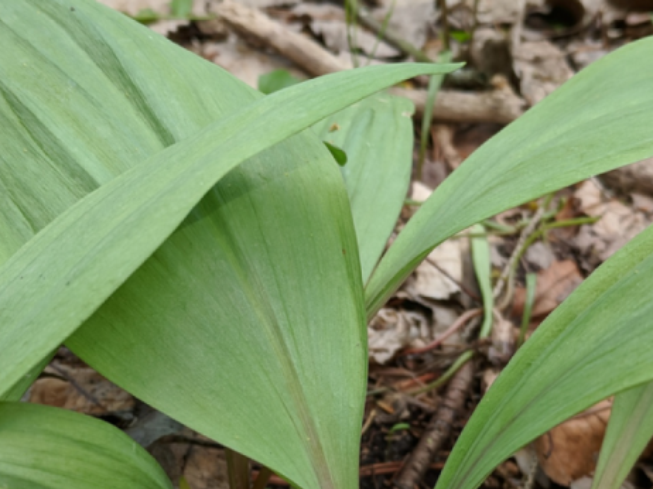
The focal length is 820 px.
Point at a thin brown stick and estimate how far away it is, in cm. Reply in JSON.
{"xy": [428, 444], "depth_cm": 34.8}
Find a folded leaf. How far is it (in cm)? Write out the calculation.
Pixel: (375, 167)
Endpoints: (366, 277), (372, 96)
Size in the image = sqrt((372 - 366)^2 + (277 - 96)^2) = 181 px
True size ≈ 6.9 cm
Distance from the camera = focal length * true size / size in the image = 820 * 6.9 / 181 = 31.3 cm
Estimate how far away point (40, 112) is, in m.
0.25
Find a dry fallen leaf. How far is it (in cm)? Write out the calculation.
Pixel: (574, 444)
Endpoints: (547, 475), (611, 399)
Size in the image = sqrt((611 - 547)^2 + (475 - 399)^2) = 99 px
True size ≈ 4.4 cm
Distance from the camera = focal length * true size / size in the image = 820 * 4.4 / 99 = 36.4 cm
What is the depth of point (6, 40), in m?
0.26
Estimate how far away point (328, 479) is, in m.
0.22
